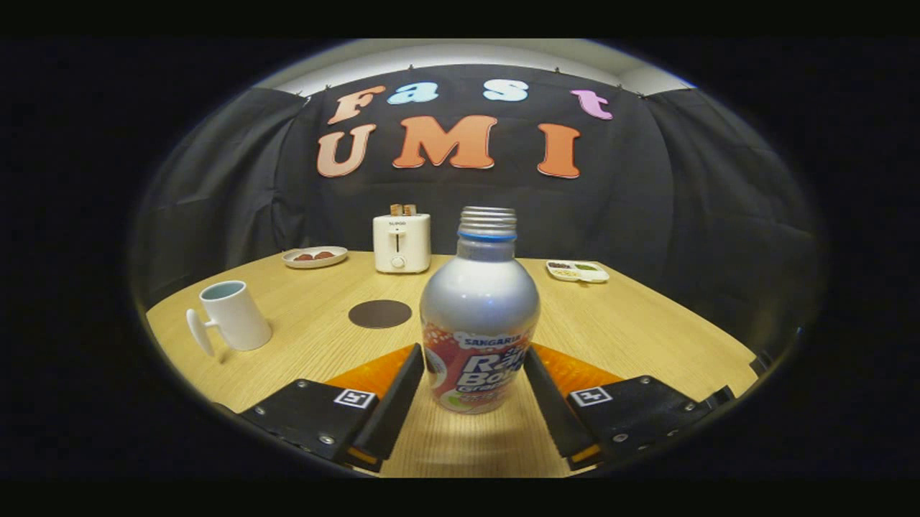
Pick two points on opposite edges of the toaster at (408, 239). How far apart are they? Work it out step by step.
Physical size ~ 15.5 cm
Endpoints: (373, 239), (430, 239)
Apparent size = 430 - 373 = 57 px
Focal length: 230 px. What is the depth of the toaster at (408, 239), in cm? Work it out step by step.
Distance from the camera = focal length * physical size / apparent size = 230 * 15.5 / 57 = 62.5 cm
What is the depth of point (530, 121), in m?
0.720
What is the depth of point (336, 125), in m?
0.775
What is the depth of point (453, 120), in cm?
74.6
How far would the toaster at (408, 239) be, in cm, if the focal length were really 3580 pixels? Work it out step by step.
Distance from the camera = focal length * physical size / apparent size = 3580 * 15.5 / 57 = 973.5 cm
